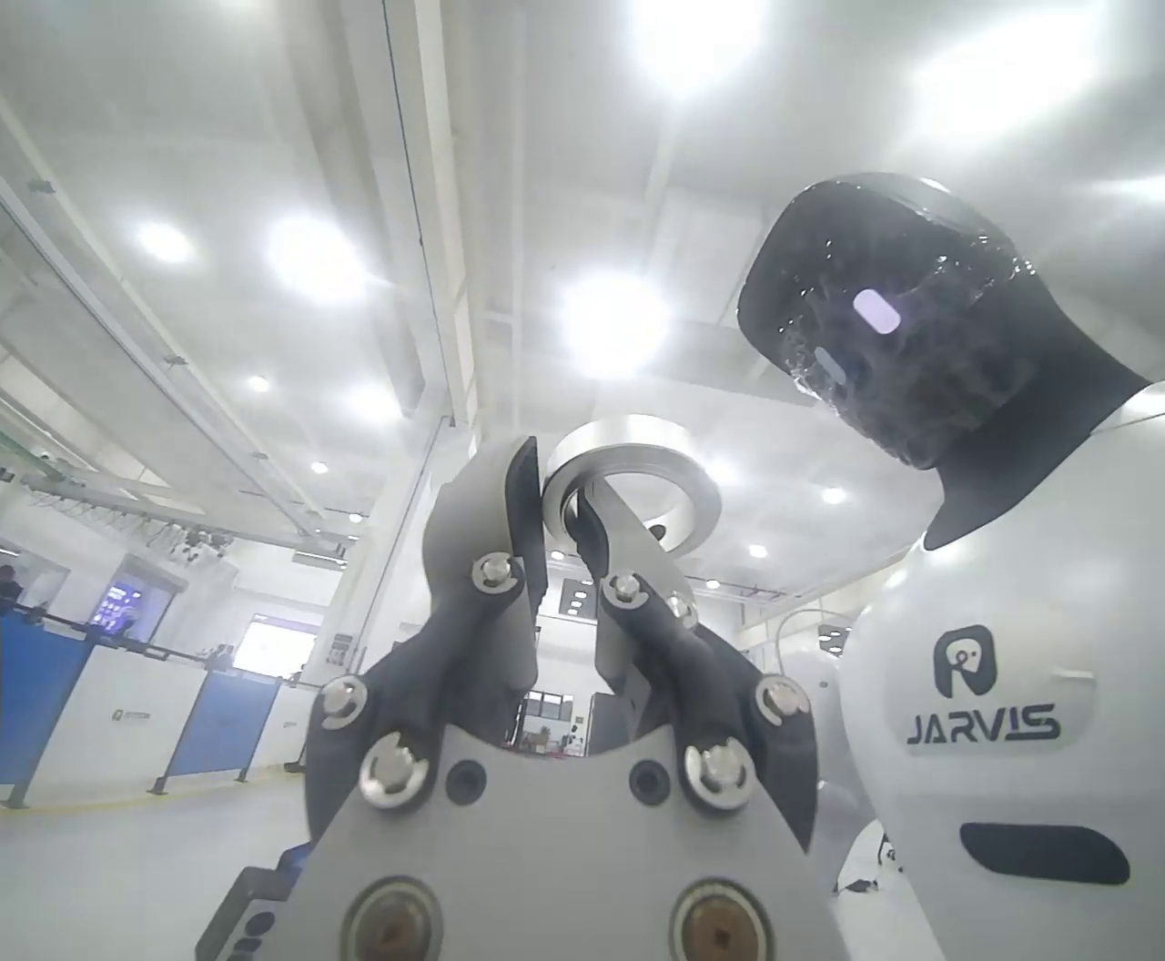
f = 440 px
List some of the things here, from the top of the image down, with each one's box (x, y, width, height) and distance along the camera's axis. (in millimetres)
1. bright display screen: [90, 582, 52, 50]; 4995 mm
2. white humanoid robot: [781, 648, 94, 246]; 365 mm
3. blue partition panel: [167, 673, 112, 103]; 3809 mm
4. white partition panel: [249, 686, 69, 85]; 4635 mm

